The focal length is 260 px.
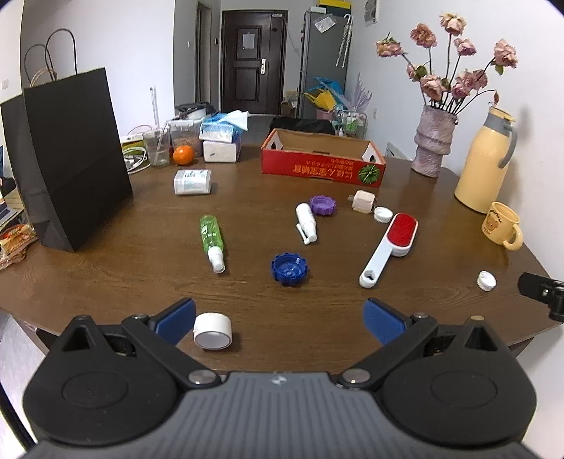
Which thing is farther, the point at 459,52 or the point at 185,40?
the point at 185,40

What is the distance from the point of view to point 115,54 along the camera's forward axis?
6.811ft

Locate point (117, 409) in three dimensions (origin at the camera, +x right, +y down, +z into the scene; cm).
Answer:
(-3.6, 3.8, 4.0)

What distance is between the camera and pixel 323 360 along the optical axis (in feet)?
0.966

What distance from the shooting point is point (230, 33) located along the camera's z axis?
3719 mm

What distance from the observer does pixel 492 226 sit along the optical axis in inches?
20.03

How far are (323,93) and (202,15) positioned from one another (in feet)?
8.290

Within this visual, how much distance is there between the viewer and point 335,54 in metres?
2.636

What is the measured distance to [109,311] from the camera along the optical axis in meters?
0.319

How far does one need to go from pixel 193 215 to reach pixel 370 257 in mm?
359

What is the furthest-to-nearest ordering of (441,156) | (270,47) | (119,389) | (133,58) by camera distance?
(270,47) > (133,58) > (441,156) > (119,389)

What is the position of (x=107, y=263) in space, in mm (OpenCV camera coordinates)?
(-307, 51, 396)

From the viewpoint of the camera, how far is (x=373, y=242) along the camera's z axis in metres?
0.488

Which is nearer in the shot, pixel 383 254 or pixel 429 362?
pixel 429 362

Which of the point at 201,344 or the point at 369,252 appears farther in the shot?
the point at 369,252

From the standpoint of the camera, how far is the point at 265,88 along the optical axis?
440.6cm

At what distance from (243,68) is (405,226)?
488.7cm

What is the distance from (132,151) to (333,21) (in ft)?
9.849

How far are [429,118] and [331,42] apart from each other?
268.7 centimetres

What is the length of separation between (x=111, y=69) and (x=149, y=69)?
1.766 ft

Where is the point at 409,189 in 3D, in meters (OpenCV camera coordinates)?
(0.379, -0.137, 0.705)

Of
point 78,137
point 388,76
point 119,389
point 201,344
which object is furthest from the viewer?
point 388,76

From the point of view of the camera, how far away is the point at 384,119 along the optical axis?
179.6 cm
